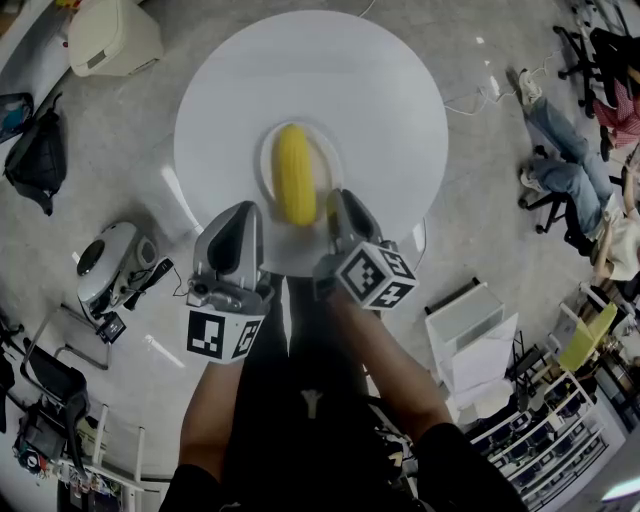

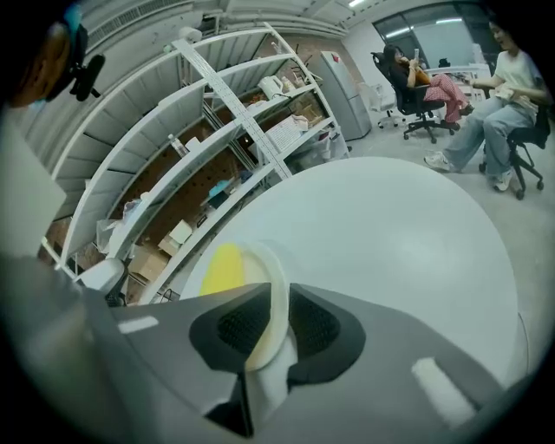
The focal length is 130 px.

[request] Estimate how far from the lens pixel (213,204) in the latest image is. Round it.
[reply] About 92 cm.
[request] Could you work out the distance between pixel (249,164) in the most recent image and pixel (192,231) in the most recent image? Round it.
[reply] About 95 cm.
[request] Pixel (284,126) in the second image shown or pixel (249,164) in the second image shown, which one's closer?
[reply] Pixel (284,126) in the second image shown.
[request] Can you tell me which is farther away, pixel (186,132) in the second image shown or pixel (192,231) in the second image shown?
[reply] Pixel (186,132) in the second image shown.
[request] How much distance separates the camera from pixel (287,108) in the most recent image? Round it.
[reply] About 148 cm.
